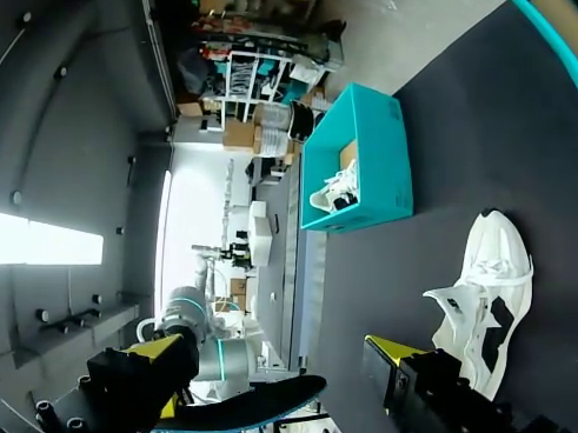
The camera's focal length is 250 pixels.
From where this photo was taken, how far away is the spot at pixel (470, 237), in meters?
Seen from the camera, the spot at pixel (470, 237) lies at a depth of 0.28m.
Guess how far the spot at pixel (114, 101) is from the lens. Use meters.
The depth of the spot at pixel (114, 101) is 3.12m.
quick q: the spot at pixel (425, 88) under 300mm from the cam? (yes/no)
No.
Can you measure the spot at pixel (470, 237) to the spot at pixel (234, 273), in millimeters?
The distance from the spot at pixel (470, 237) to the spot at pixel (234, 273) is 4533mm.
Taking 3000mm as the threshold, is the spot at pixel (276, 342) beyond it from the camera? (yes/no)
No.
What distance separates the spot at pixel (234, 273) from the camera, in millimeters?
The spot at pixel (234, 273) sits 4501mm from the camera.
